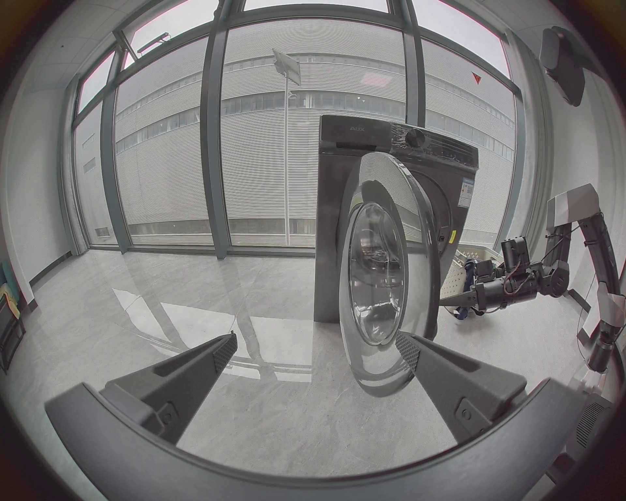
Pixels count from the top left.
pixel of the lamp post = x=287, y=130
